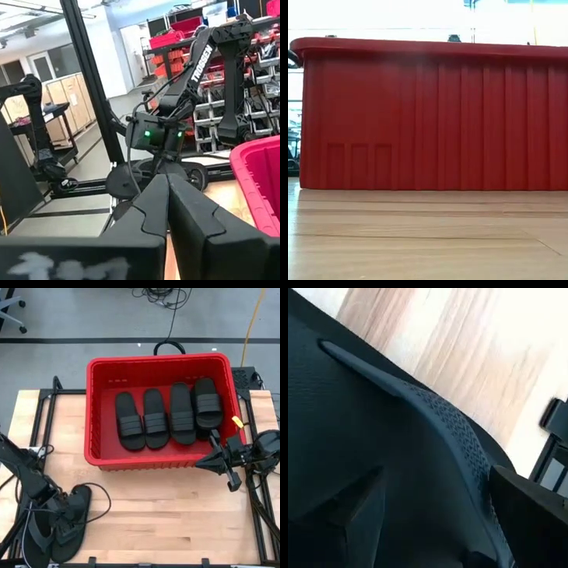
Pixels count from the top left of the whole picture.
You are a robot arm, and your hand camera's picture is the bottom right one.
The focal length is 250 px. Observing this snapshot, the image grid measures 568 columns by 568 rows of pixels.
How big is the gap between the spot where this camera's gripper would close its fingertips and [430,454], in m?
0.025

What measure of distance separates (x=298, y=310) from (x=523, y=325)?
0.457ft

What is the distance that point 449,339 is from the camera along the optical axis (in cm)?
14.6

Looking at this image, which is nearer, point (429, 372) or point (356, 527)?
point (356, 527)

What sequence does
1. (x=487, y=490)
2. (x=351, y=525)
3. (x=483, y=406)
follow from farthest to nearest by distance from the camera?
(x=483, y=406), (x=487, y=490), (x=351, y=525)

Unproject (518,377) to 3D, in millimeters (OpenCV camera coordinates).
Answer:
(63, -35, 180)

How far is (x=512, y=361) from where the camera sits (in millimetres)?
174

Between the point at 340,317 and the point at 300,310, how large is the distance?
19 mm

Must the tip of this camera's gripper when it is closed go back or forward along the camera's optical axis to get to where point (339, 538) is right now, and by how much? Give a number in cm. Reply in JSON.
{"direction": "back", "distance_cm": 5.5}

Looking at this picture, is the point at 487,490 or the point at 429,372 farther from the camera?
the point at 429,372

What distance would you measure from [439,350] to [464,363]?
0.066ft

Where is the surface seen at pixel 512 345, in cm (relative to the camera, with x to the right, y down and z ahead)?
(5.6, -5.5, 17.1)

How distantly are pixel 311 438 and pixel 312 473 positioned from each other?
0.054 ft

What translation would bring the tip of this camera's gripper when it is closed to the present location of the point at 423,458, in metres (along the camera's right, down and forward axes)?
(-0.007, -0.004, 0.023)

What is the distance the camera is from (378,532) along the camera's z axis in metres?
0.090

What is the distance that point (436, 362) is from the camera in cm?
14.4

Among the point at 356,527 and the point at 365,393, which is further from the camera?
the point at 365,393

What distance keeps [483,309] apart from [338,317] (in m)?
0.087

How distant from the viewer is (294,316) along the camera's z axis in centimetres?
9.5

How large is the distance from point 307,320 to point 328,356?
0.016m

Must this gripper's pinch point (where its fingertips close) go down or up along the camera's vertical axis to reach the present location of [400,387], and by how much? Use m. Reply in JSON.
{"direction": "up", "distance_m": 0.038}

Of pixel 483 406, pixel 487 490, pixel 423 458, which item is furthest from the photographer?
pixel 483 406

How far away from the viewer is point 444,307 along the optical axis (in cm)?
13.9

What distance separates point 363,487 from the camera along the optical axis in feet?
0.265

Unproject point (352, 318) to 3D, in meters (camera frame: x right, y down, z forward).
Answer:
(-0.035, -0.051, 0.115)

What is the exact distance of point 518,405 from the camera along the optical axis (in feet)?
0.610

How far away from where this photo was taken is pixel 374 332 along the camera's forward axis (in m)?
0.122
